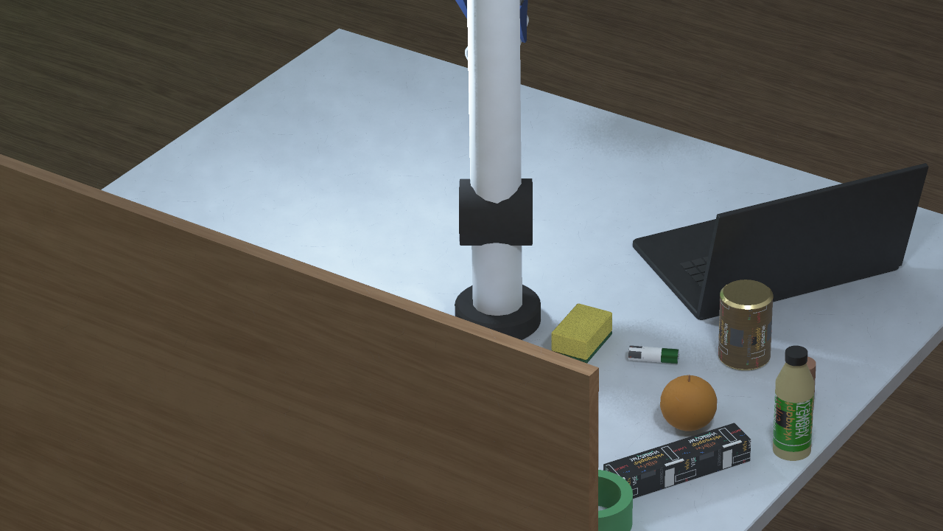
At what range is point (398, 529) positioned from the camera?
3.668 meters

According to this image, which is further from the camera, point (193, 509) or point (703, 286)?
point (703, 286)

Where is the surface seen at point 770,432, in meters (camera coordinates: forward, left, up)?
(4.087, -0.408, -0.228)

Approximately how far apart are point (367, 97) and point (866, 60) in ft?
7.120

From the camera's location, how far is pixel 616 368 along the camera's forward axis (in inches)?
166.30

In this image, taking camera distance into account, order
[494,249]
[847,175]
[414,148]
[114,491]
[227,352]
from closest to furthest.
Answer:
[227,352]
[114,491]
[494,249]
[414,148]
[847,175]

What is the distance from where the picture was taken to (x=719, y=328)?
4.211m

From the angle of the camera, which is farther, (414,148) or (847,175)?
(847,175)

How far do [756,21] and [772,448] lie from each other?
3018 millimetres

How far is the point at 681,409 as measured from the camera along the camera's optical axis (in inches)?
159.48

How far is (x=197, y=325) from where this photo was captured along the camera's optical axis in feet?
12.164

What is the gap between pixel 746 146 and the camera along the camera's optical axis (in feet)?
21.212

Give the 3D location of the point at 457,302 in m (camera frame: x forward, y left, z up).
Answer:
(4.311, 0.020, -0.054)

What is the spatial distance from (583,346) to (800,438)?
37.0cm

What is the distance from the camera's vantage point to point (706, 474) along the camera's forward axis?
4.005 metres

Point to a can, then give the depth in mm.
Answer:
[745, 324], 4167 mm

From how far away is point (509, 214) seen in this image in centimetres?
418.2

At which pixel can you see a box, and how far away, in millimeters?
(683, 459), 3974 millimeters

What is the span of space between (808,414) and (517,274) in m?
0.502
